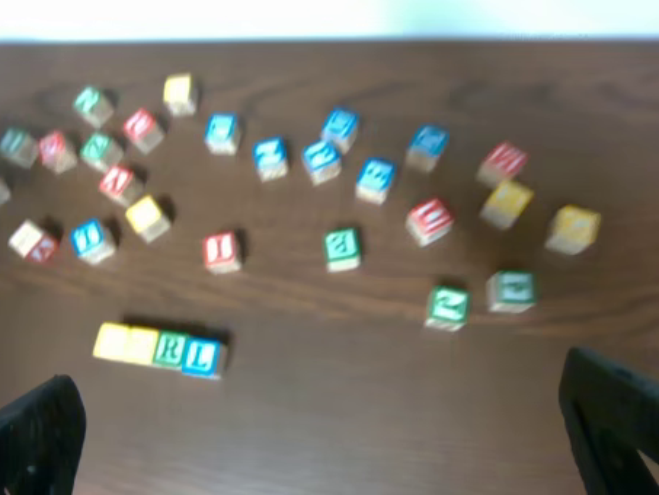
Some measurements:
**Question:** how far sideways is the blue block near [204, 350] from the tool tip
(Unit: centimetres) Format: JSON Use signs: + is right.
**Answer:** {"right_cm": -9.4}

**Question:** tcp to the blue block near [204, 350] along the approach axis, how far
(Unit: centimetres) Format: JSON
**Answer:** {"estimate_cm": 27.6}

